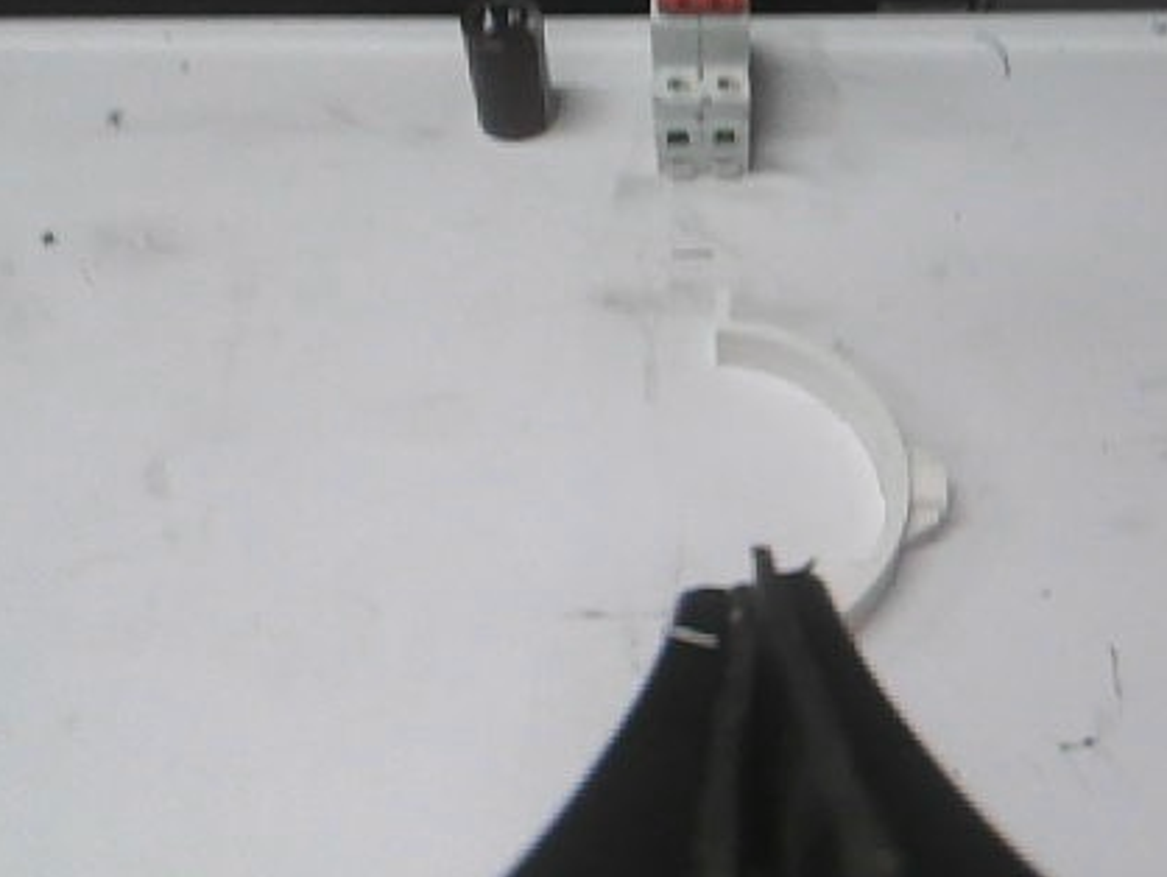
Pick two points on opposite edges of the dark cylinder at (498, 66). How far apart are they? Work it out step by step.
True size: about 2.8 cm
Edges: (469, 70), (544, 61)
Size in the image = sqrt((544 - 469)^2 + (70 - 61)^2) = 76 px
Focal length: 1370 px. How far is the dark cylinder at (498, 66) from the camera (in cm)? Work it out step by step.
Distance from the camera = focal length * true size / size in the image = 1370 * 2.8 / 76 = 50.5 cm
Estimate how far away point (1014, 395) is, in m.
0.462
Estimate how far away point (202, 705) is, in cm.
39.5
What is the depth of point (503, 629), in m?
0.409
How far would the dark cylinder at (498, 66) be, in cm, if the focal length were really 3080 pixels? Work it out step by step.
Distance from the camera = focal length * true size / size in the image = 3080 * 2.8 / 76 = 113.5 cm
